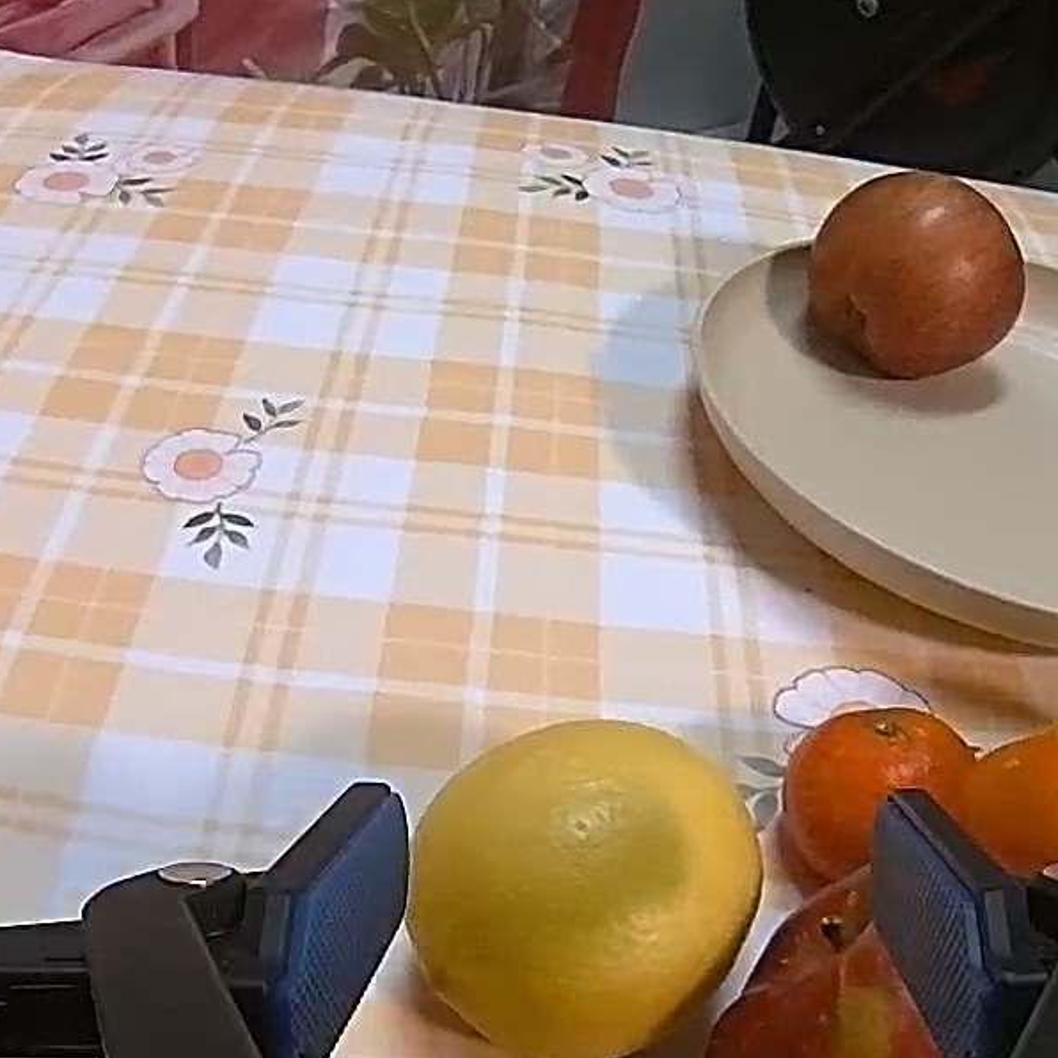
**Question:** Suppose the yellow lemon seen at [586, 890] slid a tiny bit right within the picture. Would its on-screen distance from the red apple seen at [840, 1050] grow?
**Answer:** no

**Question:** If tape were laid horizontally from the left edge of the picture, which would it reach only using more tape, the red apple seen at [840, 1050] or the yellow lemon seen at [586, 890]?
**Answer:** the red apple

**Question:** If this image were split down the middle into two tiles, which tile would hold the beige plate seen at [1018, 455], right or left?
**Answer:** right

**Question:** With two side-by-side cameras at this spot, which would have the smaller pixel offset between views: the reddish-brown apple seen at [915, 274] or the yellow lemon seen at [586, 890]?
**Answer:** the reddish-brown apple

